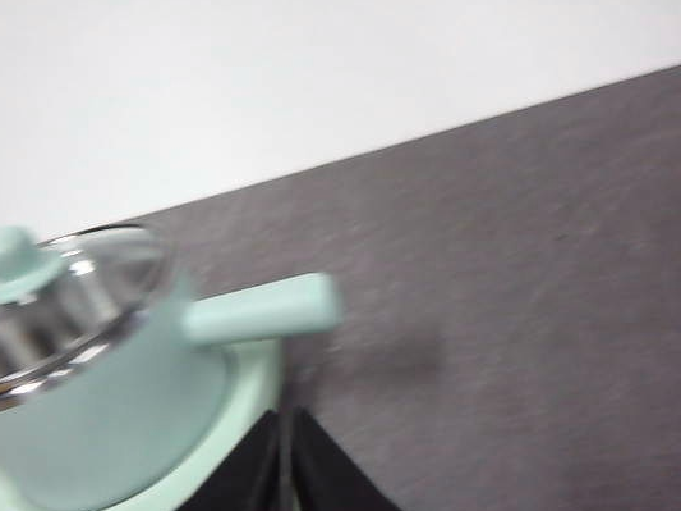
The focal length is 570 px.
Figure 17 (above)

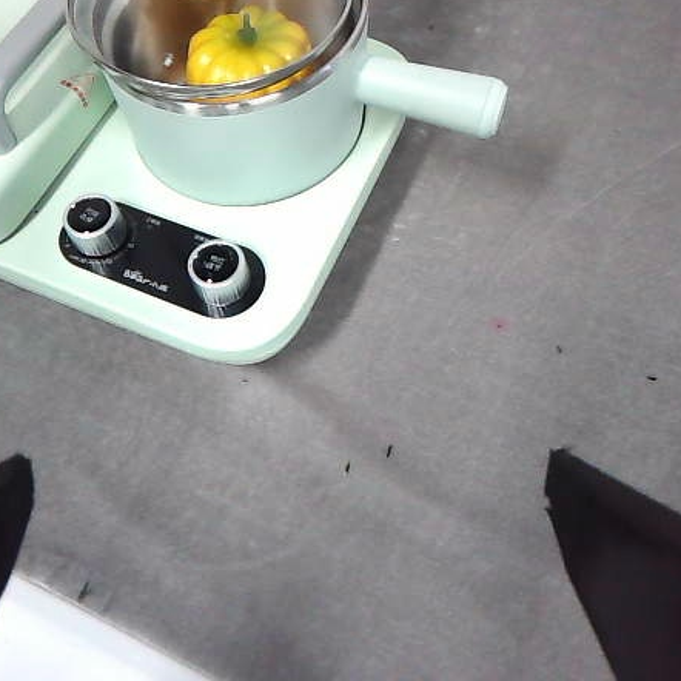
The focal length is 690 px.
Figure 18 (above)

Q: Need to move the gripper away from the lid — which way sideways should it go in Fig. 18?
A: Right
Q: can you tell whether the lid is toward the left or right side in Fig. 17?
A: Left
